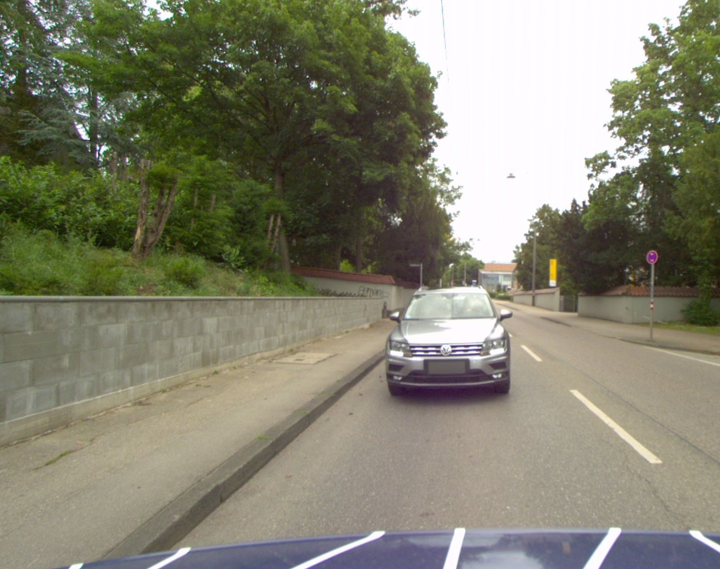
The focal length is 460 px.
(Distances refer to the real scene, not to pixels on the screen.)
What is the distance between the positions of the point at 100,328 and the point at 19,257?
2.90m

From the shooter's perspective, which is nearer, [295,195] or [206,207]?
[206,207]

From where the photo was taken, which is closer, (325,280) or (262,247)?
(262,247)

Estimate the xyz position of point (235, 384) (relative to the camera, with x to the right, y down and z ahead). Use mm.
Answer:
(-1820, 1583, 7758)

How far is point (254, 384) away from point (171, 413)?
1.77 m

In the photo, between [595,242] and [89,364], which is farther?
[595,242]

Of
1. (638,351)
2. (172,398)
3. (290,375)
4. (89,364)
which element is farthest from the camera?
(638,351)

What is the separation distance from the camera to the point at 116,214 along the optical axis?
11.5 metres

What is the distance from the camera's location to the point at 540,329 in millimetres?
19296

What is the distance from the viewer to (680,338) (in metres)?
14.8

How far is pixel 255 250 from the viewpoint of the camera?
14.7 m

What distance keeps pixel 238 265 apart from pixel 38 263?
6364mm

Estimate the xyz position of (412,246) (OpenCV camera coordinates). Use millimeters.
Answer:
(3267, -2184, 26276)

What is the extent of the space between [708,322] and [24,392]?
80.0 feet

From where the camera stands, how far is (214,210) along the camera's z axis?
42.7 ft

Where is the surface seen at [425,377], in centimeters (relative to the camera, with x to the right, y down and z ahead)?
(92, 124, 600)

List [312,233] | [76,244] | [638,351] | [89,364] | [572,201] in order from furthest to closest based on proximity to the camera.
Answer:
[572,201], [312,233], [638,351], [76,244], [89,364]

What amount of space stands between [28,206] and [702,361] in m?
14.8

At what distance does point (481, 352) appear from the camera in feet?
19.5

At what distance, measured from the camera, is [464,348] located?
19.8ft

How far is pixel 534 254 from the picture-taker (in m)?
57.2

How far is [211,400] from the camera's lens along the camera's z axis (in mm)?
6755

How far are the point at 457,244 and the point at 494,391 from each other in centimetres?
3426
